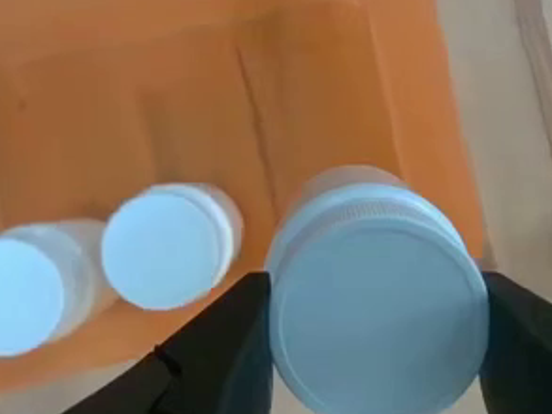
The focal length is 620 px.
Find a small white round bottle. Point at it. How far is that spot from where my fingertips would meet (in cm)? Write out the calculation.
Where the fingertips would meet: pixel (388, 309), depth ≈ 10.9 cm
Small white round bottle: pixel (379, 324), depth ≈ 9.4 cm
Ahead = object depth − fingertip depth = 9.4 − 10.9 = -1.5 cm
Right of the fingertips ≈ -0.3 cm
Down from the fingertips ≈ 0.0 cm
Distance = √(ahead² + right² + down²) = √((-1.5)² + (-0.3)² + 0.0²) = 1.5 cm
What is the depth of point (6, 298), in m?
0.182
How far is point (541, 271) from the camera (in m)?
0.265
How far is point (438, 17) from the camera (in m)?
0.261
